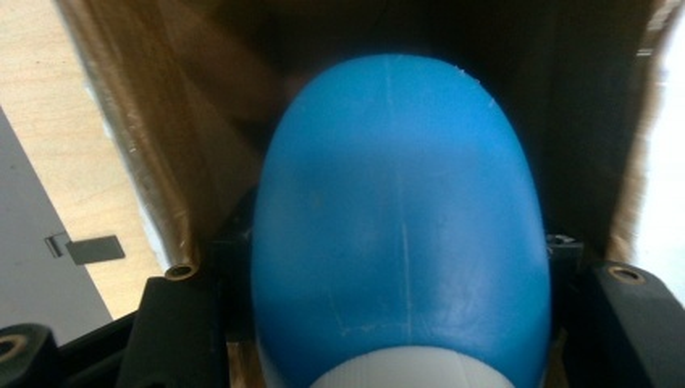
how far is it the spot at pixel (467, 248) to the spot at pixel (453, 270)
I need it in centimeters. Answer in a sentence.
Measured point to point, the spot at pixel (467, 248) and the spot at pixel (453, 270) are 0.5 centimetres apart.
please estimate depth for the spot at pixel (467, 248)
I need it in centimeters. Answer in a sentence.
The camera depth at the spot at pixel (467, 248) is 6.2 centimetres.
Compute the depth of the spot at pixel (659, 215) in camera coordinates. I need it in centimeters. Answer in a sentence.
In this image, the depth of the spot at pixel (659, 215) is roughly 24.3 centimetres.
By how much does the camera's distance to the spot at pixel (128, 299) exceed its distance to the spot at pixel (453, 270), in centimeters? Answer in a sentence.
Measured from the camera, the spot at pixel (128, 299) sits behind the spot at pixel (453, 270) by 24.3 centimetres.
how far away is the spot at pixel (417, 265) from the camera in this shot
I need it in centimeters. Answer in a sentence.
The estimated depth of the spot at pixel (417, 265) from the camera is 6.1 centimetres.
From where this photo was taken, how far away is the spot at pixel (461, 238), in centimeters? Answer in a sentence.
From the viewpoint of this photo, the spot at pixel (461, 238) is 6.2 centimetres away.
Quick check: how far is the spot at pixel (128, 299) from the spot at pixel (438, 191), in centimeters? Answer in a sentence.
Measured point to point, the spot at pixel (128, 299) and the spot at pixel (438, 191) are 32.9 centimetres apart.
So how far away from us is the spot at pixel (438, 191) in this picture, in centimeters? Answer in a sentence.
The distance from the camera to the spot at pixel (438, 191) is 6.3 centimetres.
